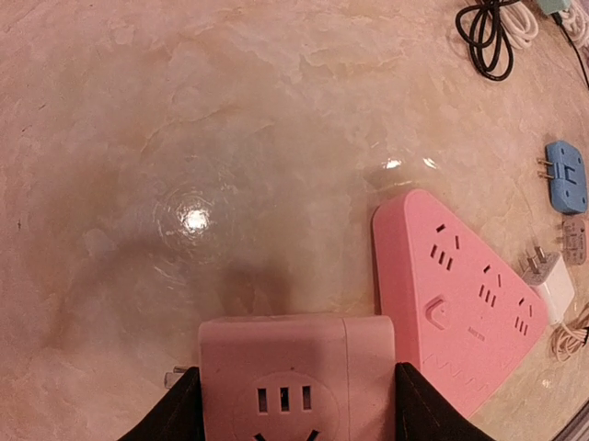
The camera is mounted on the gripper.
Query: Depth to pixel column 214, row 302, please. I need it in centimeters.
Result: It's roughly 16.0 cm from the lens.
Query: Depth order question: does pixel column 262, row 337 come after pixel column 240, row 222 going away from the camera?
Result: No.
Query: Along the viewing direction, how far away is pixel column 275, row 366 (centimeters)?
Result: Roughly 8.4 cm from the viewpoint.
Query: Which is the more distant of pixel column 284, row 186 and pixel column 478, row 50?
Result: Pixel column 478, row 50 is further away.
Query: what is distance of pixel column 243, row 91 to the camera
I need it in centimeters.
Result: Close to 17.7 cm.
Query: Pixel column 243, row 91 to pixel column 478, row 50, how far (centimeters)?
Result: I get 20.6 cm.
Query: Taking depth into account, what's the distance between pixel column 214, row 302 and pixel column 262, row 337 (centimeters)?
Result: About 8.2 cm.
